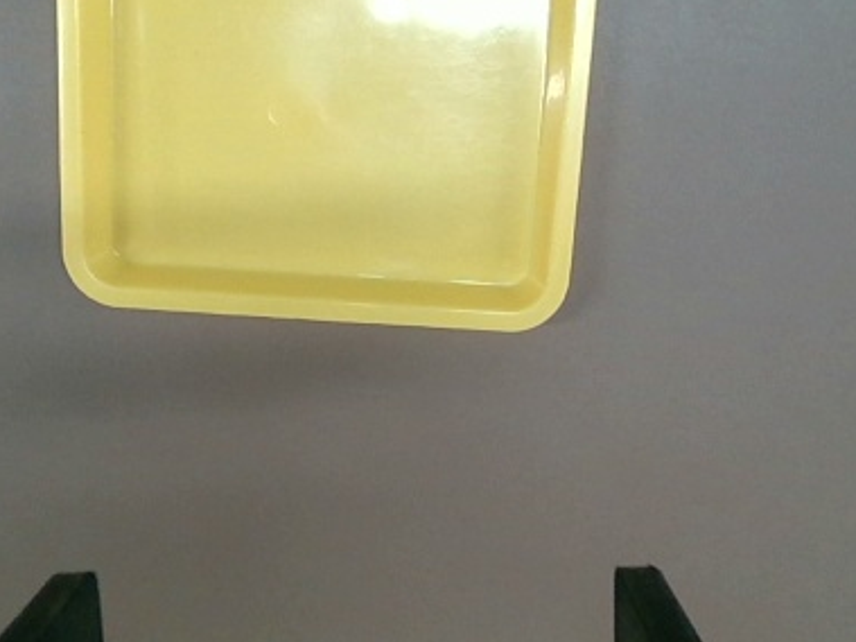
Along the approach direction, how far must the gripper still advance to reach the yellow tray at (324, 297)?
[A] 1821mm [B] 3807mm [C] 871mm [D] 416mm
[D] 416mm
Need the left-right offset of the yellow tray wrt the fingertips.
[A] left: 46mm [B] right: 46mm
[A] left: 46mm
